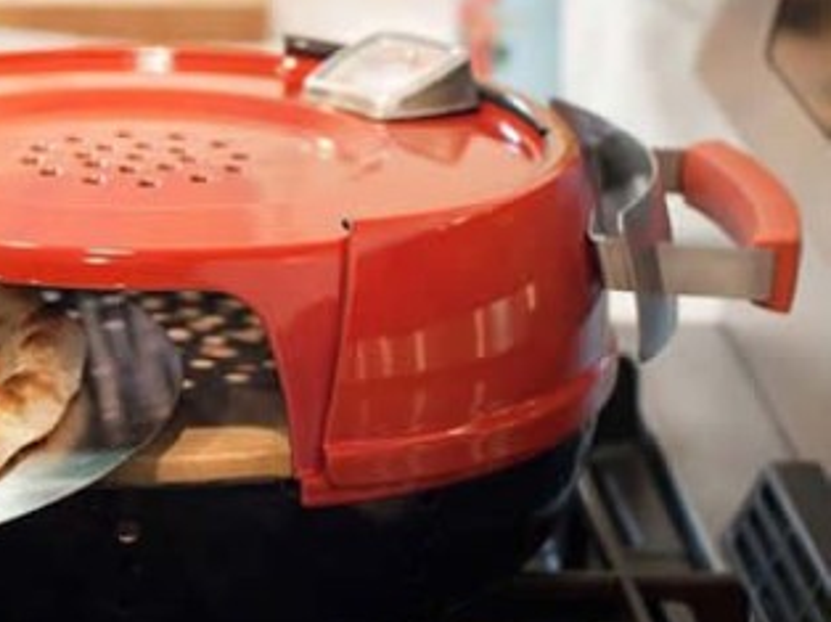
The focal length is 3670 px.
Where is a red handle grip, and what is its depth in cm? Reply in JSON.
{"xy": [747, 210], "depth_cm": 153.8}
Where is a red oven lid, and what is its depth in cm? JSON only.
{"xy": [234, 207], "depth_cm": 146.8}
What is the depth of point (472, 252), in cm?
144.0
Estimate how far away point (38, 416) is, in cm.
144.1
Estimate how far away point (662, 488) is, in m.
1.720
